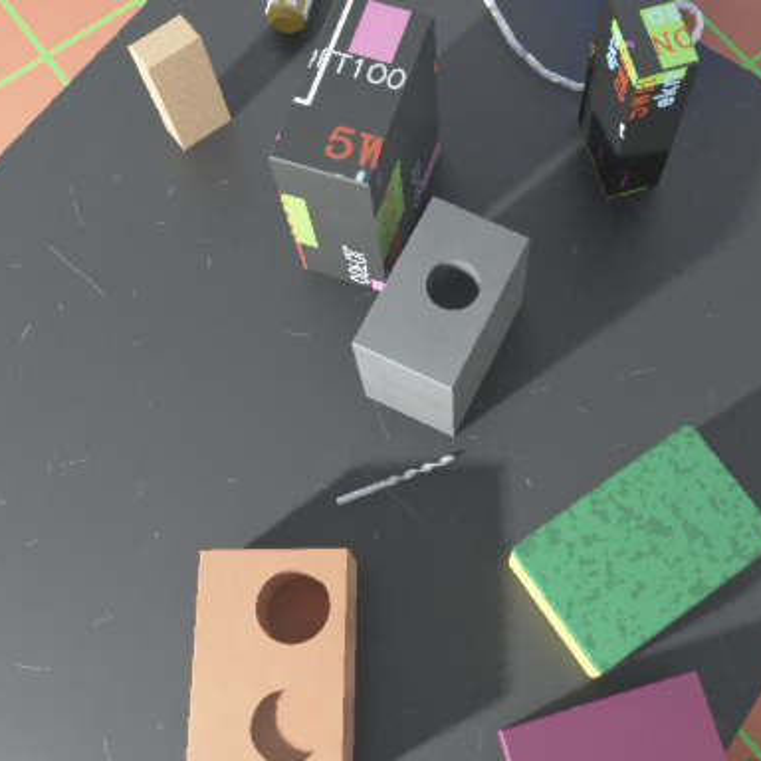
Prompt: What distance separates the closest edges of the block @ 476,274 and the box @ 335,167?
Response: 13 millimeters

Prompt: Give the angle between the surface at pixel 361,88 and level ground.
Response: 0°

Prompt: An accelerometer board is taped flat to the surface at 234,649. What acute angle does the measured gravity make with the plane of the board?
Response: 90°

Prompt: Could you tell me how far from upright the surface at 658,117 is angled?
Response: 0°

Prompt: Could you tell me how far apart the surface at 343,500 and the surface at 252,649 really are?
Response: 75 millimeters

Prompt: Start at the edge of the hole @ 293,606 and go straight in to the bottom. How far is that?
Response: 22 millimeters

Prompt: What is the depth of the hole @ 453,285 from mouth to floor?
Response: 20 millimeters

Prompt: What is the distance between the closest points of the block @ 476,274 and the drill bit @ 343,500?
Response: 9 millimeters

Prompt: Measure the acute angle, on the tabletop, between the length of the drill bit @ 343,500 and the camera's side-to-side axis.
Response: 20°

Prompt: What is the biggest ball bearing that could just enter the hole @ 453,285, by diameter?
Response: 21 millimeters

